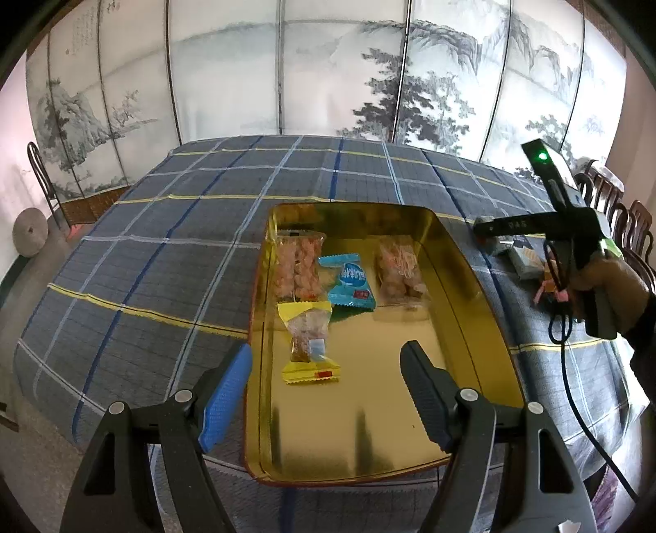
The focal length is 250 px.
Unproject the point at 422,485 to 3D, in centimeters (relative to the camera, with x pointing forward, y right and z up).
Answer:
(12.2, 6.7, -14.4)

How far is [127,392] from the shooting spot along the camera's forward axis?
0.150 metres

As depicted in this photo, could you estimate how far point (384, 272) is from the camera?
237mm

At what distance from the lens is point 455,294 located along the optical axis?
0.220 meters

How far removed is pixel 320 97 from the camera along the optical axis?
85.9 cm

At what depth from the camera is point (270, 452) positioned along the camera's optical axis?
140 millimetres

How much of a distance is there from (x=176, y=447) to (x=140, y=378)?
0.558ft

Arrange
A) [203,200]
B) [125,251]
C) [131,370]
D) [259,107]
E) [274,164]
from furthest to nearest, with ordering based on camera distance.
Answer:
[259,107], [274,164], [203,200], [125,251], [131,370]

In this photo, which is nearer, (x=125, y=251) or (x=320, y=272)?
(x=320, y=272)

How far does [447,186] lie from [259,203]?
344 mm

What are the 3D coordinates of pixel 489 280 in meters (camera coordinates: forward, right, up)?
(0.259, 0.196, -0.002)

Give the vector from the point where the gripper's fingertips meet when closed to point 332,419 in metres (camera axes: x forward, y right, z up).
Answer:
(0.029, 0.004, -0.065)

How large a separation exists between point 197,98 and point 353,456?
128.8 cm

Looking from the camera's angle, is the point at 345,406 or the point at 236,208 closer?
the point at 345,406

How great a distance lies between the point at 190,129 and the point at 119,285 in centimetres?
106.6

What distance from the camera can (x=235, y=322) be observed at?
21.0 cm

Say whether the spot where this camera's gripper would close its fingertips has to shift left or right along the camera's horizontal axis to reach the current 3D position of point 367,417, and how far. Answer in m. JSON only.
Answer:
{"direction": "right", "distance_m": 0.029}

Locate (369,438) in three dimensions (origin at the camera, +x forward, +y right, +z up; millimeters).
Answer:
(150, 30, -112)

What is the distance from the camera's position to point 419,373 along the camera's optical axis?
87mm

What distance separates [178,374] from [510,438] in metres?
0.219

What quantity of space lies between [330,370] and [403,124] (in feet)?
3.542

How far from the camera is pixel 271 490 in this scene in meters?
0.120

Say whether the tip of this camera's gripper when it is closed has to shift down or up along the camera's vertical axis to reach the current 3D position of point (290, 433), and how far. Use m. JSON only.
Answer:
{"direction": "down", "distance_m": 0.073}

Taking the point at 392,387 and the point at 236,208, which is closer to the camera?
the point at 392,387

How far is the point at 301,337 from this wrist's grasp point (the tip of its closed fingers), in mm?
50

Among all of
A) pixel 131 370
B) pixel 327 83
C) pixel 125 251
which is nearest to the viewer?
pixel 131 370

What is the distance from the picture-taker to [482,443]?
4.8 cm
